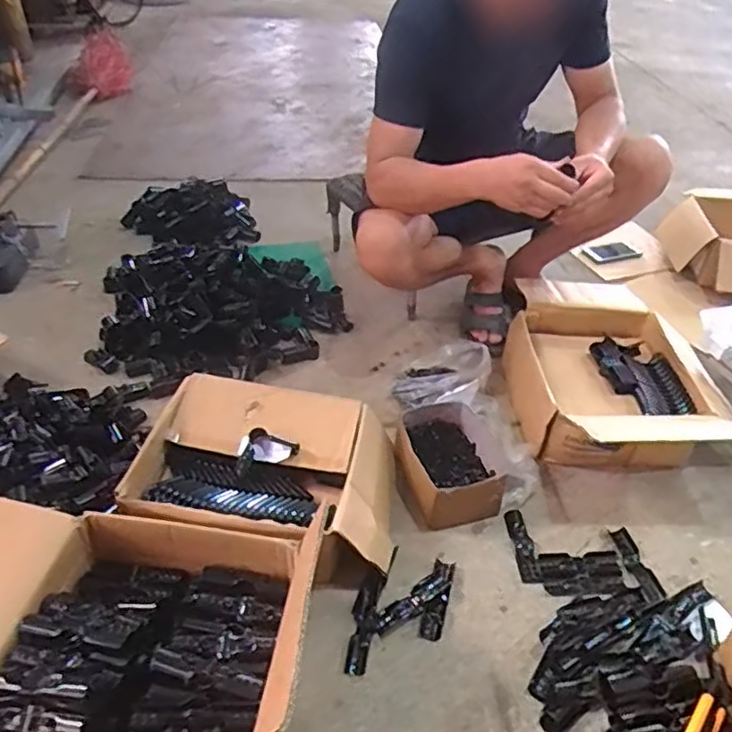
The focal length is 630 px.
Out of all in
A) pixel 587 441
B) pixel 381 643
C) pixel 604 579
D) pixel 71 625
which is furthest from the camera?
pixel 587 441

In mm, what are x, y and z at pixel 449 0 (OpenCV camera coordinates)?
(149, -652, 1129)

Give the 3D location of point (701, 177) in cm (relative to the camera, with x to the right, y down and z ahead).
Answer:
(114.6, -64.4, 216.4)

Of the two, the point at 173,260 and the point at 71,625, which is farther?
the point at 173,260

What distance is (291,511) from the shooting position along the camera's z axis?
0.978m

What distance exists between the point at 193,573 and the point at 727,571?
83.2 cm

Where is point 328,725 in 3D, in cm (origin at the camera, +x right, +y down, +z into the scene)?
(-4.7, 45.7, 80.5)

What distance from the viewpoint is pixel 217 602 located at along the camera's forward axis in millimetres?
833

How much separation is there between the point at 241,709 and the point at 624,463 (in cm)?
78.8

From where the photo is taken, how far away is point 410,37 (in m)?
1.158

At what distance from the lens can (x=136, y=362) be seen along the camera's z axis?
4.143 ft

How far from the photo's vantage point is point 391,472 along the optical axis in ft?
3.407

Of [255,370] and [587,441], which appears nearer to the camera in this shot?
[587,441]

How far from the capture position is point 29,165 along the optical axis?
6.277 ft

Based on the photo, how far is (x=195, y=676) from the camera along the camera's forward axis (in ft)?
2.325

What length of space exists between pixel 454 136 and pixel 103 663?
3.518 feet

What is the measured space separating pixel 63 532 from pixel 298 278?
2.633ft

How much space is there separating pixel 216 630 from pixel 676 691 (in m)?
0.603

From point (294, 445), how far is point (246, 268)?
0.542m

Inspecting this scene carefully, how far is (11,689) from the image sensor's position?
68.6 cm

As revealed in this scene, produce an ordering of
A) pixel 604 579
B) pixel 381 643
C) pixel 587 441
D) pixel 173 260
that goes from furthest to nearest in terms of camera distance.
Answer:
1. pixel 173 260
2. pixel 587 441
3. pixel 604 579
4. pixel 381 643

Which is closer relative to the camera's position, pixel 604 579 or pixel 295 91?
pixel 604 579

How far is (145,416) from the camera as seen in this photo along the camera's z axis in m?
1.170
